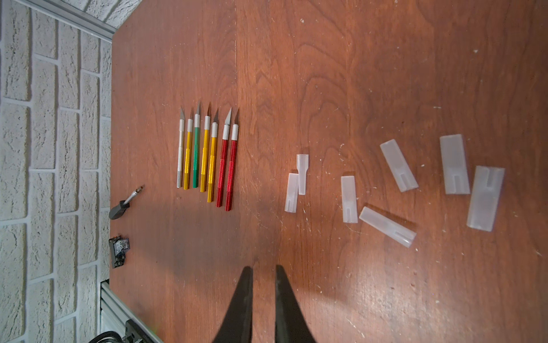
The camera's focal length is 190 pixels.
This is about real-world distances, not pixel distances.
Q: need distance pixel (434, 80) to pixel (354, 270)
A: 16.4 cm
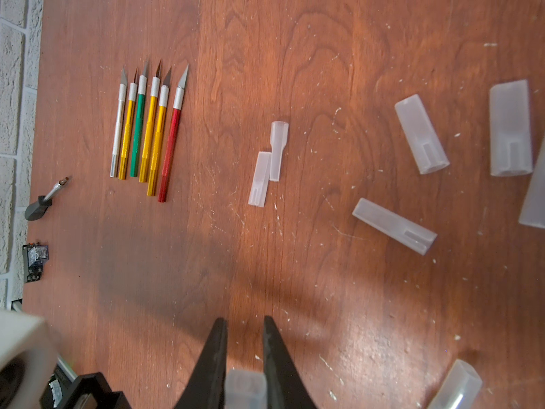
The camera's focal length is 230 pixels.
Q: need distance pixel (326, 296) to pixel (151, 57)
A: 29.9 cm
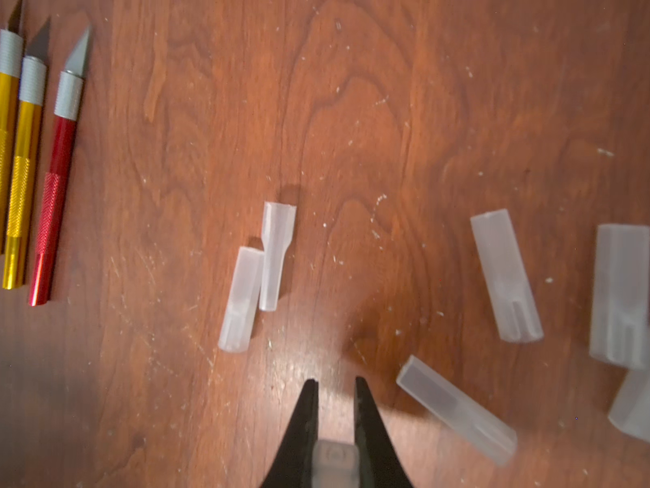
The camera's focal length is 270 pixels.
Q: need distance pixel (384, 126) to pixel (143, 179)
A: 11.7 cm
